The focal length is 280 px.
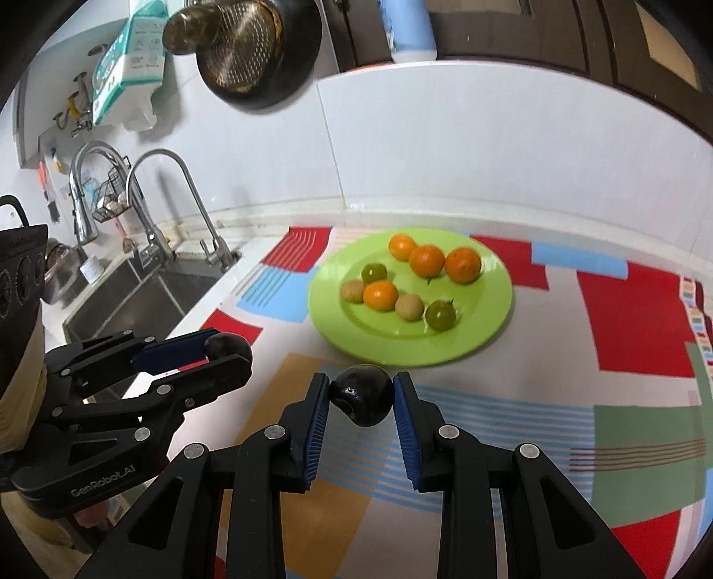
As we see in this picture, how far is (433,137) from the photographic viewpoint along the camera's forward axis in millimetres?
280

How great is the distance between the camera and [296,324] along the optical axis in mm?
296

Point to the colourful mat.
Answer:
[624, 321]

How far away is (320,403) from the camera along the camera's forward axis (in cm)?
9.2

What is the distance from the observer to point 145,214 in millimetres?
474

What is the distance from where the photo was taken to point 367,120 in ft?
0.96

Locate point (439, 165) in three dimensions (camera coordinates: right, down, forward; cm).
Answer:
(10.0, -17.7, 30.3)

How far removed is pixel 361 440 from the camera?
0.626ft

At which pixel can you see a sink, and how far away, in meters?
(133, 303), 0.483 meters

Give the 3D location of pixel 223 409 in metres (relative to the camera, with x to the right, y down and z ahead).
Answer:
(-0.132, 0.099, 0.226)

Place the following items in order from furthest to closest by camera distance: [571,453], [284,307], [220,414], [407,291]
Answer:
[284,307]
[407,291]
[220,414]
[571,453]

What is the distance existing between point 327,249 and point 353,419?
317 millimetres

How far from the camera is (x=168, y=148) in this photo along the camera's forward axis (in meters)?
0.42

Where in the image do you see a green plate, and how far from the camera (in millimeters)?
(495, 285), 259 millimeters

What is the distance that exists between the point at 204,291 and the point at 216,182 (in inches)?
8.91

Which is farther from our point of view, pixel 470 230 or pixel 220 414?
pixel 470 230

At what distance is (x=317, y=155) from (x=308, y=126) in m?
0.05

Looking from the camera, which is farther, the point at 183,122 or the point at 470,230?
the point at 183,122

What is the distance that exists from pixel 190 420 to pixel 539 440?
313 millimetres

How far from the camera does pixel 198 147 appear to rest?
1.319ft
